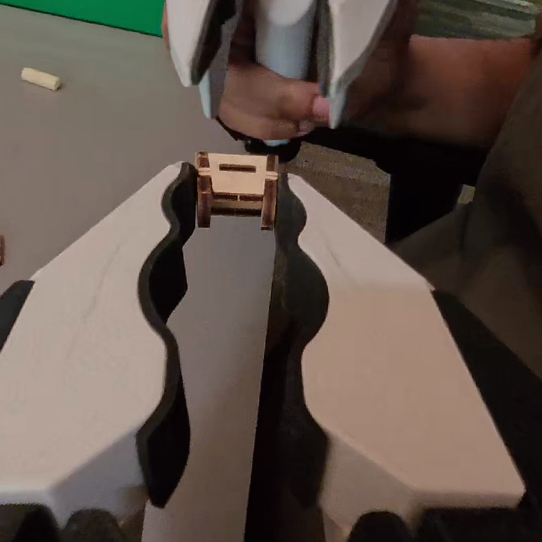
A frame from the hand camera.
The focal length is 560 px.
Where along the depth axis is pixel (399, 442), counting from the camera, in inches? Roughly is fine. Answer: about 3 inches
How far do you reckon pixel (214, 26) is from pixel (326, 440), in inches? Roughly is fine. Answer: about 5 inches
Let me know the depth of pixel (278, 488). Report lengths in inches. Roughly is fine. Answer: about 8 inches
